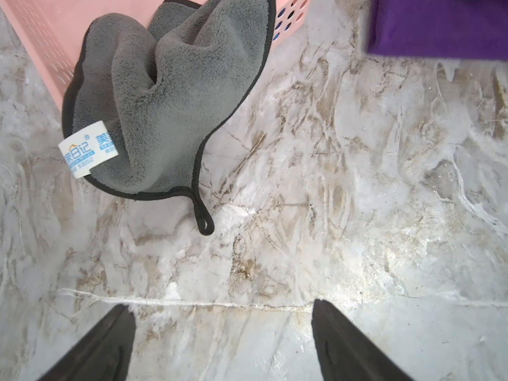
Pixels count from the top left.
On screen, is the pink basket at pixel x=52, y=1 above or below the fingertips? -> In the 2D image, the pink basket at pixel x=52, y=1 is above the fingertips.
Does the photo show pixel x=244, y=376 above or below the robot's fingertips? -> Pixel x=244, y=376 appears below the robot's fingertips in the photo.
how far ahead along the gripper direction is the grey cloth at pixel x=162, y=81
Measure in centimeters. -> Approx. 10.8 cm.
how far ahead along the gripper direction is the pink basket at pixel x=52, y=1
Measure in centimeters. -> Approx. 29.1 cm.
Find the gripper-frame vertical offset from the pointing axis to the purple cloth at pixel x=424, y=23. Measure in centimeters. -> It's 11.9 cm up in the gripper's frame.
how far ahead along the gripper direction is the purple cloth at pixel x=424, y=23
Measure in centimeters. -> Approx. 22.3 cm.
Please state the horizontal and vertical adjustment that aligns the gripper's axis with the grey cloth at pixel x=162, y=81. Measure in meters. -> In gripper coordinates, pointing the fingers straight at the grey cloth at pixel x=162, y=81 calls for a shift of 0.042 m to the left and 0.074 m up.
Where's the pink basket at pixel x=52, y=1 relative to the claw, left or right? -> Going by the photo, left.
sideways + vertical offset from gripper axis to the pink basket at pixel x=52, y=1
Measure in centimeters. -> Go 21.4 cm to the left and 14.7 cm up.
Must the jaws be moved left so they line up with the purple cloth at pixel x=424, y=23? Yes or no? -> no
